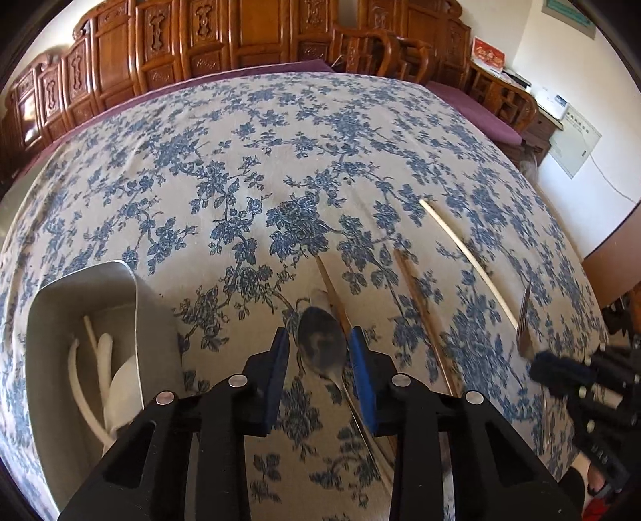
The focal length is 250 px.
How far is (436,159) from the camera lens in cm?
27.3

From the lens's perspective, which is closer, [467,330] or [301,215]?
[467,330]

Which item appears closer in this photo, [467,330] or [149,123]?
[467,330]

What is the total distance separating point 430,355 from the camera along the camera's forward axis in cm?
15.2

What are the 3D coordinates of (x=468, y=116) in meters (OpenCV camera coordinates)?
(0.542, -0.572, 0.646)

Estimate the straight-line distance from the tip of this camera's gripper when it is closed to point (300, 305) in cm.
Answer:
3.7

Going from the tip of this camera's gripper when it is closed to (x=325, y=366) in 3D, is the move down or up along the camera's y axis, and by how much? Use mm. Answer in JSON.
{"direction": "down", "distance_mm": 23}

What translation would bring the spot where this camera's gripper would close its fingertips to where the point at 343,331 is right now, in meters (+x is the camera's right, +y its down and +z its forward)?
(0.015, 0.003, 0.025)

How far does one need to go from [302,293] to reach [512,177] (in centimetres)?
39.9

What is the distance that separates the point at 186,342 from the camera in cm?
14.1

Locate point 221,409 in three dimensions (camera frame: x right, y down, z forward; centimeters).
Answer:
(-3.0, 4.2, 6.3)

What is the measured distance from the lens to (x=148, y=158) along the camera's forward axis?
234 millimetres

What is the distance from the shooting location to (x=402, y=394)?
2.76 inches

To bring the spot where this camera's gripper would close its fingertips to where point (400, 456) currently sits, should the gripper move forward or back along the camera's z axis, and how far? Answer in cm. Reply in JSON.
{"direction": "back", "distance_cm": 8.3}

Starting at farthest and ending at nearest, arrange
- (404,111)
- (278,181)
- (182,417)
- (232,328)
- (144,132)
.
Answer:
(404,111) → (144,132) → (278,181) → (232,328) → (182,417)

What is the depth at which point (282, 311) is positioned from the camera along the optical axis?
0.16 meters

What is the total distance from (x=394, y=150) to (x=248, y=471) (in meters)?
0.34

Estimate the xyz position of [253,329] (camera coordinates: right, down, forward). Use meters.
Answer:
(-0.043, 0.036, 0.151)

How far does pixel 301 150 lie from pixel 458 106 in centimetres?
86.3

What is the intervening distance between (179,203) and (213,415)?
0.20m

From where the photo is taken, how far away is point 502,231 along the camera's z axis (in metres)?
0.22

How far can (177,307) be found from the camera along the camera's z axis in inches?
5.99

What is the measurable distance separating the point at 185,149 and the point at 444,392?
358mm

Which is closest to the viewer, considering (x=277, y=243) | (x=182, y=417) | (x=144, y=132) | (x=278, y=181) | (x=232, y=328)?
(x=182, y=417)

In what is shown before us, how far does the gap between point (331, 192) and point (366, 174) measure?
1.96 inches

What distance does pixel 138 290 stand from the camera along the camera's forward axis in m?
0.10

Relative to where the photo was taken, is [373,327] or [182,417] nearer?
[182,417]
